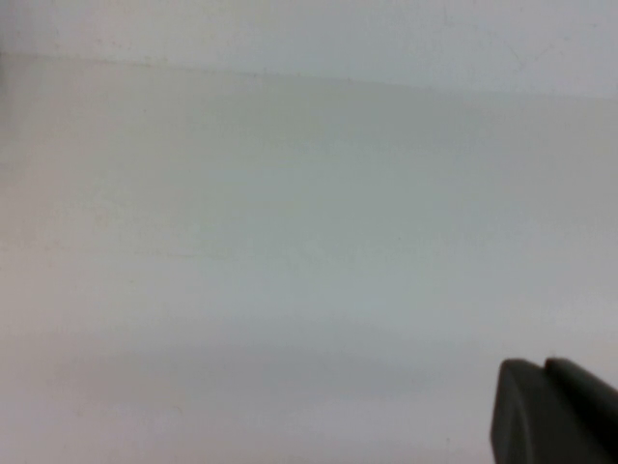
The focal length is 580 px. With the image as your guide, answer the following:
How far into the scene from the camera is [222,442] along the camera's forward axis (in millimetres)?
270

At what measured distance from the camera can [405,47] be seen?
551mm

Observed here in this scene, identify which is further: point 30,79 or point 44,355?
point 30,79

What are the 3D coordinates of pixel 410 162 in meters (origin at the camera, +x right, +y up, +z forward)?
(0.083, 0.065, 0.469)

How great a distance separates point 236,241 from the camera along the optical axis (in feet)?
1.238

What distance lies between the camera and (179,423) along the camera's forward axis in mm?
275

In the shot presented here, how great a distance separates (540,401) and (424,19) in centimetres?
50.0

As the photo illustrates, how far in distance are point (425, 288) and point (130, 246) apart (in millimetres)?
183

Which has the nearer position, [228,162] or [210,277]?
[210,277]

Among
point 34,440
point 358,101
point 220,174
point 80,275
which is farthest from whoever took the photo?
point 358,101

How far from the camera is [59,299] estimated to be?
32.6 cm

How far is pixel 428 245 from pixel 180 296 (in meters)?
0.167

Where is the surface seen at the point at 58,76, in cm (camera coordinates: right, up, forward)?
(-21.9, 14.8, 52.0)

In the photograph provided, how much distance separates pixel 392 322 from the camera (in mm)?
337

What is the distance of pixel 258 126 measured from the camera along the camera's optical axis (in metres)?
0.489

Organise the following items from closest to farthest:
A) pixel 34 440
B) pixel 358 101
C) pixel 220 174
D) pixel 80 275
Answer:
pixel 34 440
pixel 80 275
pixel 220 174
pixel 358 101

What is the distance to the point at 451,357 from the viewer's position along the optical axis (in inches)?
12.64

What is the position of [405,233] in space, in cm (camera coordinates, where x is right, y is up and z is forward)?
(6.7, 0.8, 40.0)

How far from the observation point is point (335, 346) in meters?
0.319

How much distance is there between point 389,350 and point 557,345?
0.098 m

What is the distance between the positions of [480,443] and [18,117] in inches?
16.02

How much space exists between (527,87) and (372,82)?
153mm

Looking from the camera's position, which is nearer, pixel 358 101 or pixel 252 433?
pixel 252 433
